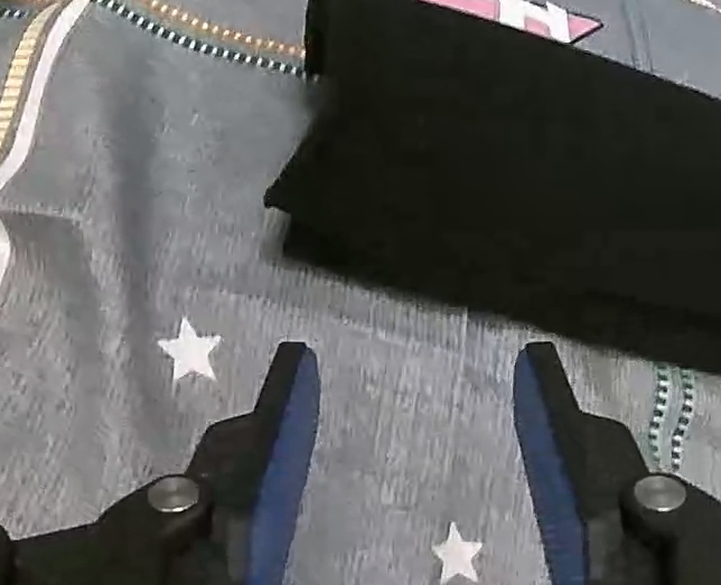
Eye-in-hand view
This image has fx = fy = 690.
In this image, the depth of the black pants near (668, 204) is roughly 20.9 cm.
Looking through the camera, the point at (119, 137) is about 19.3 cm away.
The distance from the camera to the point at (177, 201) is 19.4 cm.
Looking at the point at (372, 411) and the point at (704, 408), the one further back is the point at (704, 408).
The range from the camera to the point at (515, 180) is 20.1 cm.
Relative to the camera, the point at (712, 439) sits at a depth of 21.2 cm.
